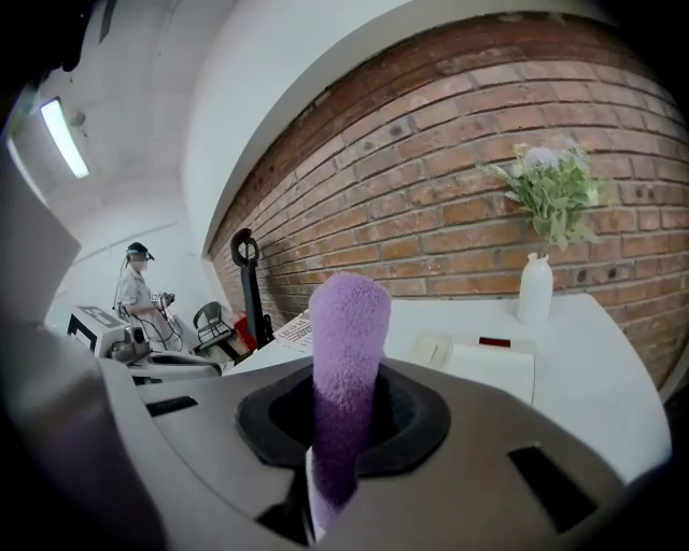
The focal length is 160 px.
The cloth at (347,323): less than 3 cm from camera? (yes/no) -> No.
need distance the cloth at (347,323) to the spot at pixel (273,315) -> That's roughly 128.0 cm.
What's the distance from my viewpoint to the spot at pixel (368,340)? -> I'd estimate 7.0 cm.
